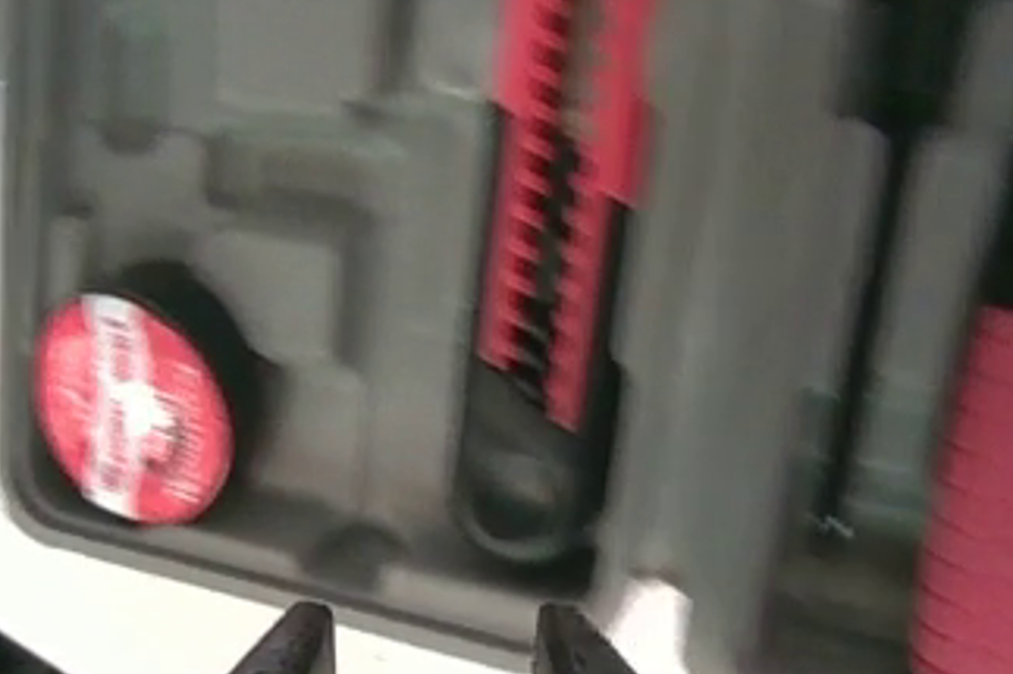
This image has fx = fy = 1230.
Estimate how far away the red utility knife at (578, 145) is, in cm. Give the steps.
Actual size ≈ 2.3 cm
Edge pixels: (493, 135), (642, 153)
Size in pixels = √((642 − 493)² + (153 − 135)²) = 150 px
Distance from the camera = focal length × actual size / size in pixels = 1230 × 2.3 / 150 = 18.9 cm
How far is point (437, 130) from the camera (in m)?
0.197
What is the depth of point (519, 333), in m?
0.187
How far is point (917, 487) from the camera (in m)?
0.176
